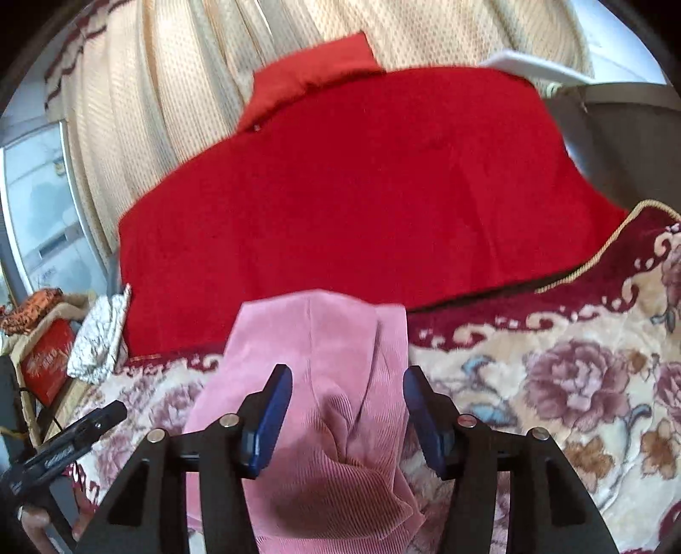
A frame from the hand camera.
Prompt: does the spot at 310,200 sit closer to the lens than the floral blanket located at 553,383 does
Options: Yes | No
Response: No

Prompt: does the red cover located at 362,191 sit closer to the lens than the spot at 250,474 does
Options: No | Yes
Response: No

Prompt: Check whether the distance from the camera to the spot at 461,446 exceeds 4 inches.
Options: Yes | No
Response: No

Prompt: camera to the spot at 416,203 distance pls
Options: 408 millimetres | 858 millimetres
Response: 408 millimetres

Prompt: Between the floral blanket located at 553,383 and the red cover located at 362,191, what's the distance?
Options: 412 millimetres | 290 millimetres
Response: 412 millimetres

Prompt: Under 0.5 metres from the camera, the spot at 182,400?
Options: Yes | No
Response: Yes

